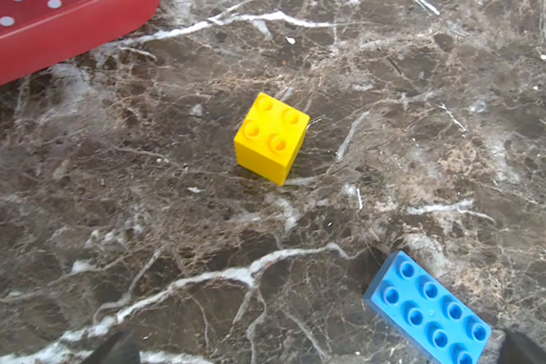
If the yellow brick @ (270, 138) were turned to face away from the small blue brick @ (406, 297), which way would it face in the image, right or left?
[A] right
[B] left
[B]
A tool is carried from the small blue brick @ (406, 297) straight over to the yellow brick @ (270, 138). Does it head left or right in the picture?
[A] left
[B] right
[A]
